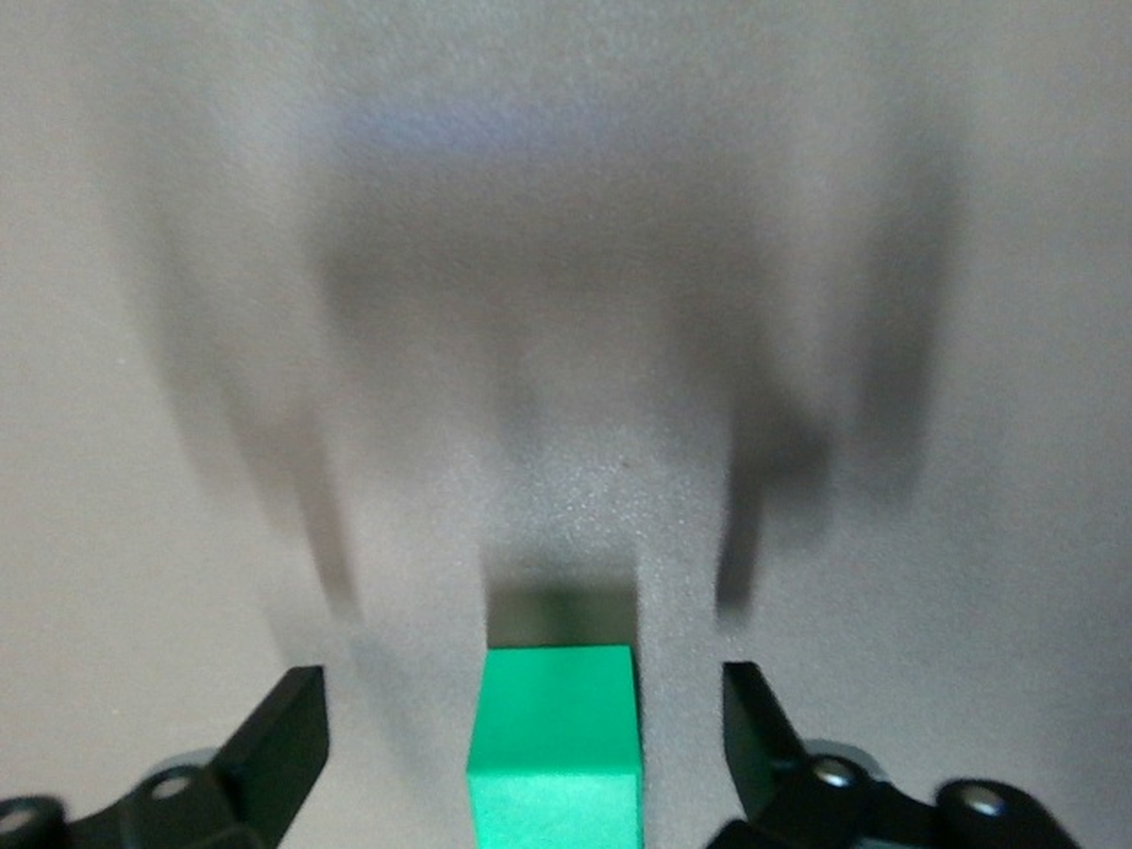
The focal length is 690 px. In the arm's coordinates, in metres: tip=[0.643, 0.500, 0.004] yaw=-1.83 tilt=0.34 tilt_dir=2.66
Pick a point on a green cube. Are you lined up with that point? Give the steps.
Green cube: at (554, 741)
Spot straight below the gripper: (525, 676)
Offset right in the picture ≈ 0.009 m
Offset up in the picture ≈ 0.009 m, ignoring height (the point only appears below the landing spot because of the viewpoint)
Picture right, in the arm's axes = (cos(yaw), sin(yaw)) = (cos(-1.83), sin(-1.83)) = (-0.256, -0.967)
Picture up, in the arm's axes = (-sin(yaw), cos(yaw)) = (0.967, -0.256)
Move = offset right × picture right + offset up × picture up = 0.009 × (-0.256, -0.967) + 0.009 × (0.967, -0.256) = (0.006, -0.011) m
New position = tip + move = (0.643, 0.500) + (0.006, -0.011) = (0.649, 0.489) m
Distance to move = √(0.006² + (-0.011)²) = 0.013 m
Lined up (within 0.02 m)? 0.013 < 0.02, so yes
